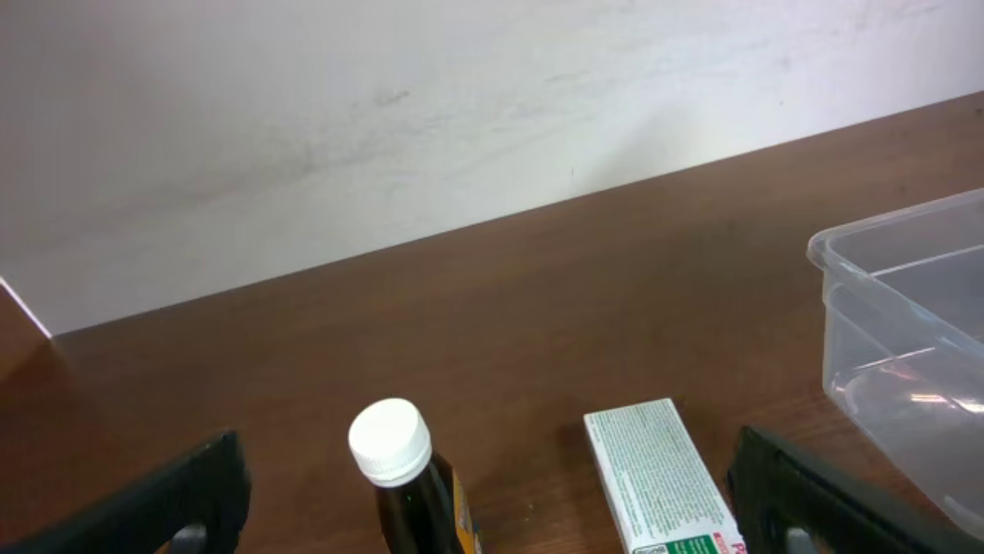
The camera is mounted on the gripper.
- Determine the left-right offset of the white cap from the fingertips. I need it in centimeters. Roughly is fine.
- 4 cm left
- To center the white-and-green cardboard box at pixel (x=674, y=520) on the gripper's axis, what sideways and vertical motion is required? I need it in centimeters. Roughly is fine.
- 8 cm right / 13 cm down
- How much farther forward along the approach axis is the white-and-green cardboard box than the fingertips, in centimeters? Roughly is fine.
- Approximately 8 cm
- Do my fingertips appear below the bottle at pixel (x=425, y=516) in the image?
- No
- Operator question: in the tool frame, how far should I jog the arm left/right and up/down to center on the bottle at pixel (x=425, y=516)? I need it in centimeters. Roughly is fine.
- 2 cm left / 9 cm down
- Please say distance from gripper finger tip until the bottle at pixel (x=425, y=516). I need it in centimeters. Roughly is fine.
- Approximately 11 cm
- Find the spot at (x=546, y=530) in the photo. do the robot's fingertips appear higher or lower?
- Higher
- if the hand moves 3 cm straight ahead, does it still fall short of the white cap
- Yes
